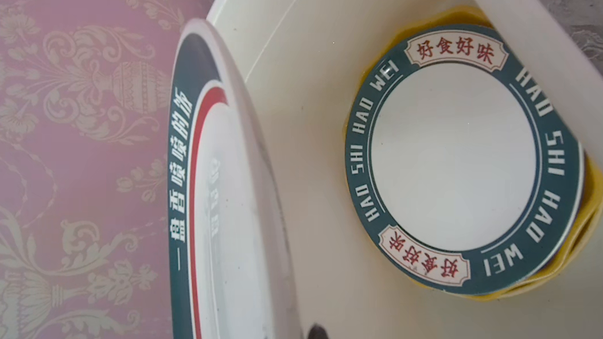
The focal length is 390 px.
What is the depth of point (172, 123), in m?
0.200
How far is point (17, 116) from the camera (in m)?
0.513
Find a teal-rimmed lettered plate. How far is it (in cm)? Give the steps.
Position in the image: (463, 156)
Edge pixels: (383, 56), (532, 273)
Span in the image = √((532 - 383)² + (273 - 56)²) = 263 px
Real span ≈ 18.0 cm
Distance from the camera = focal length · real span / span in the image = 390 · 18.0 / 263 = 26.7 cm
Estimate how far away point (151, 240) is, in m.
0.591
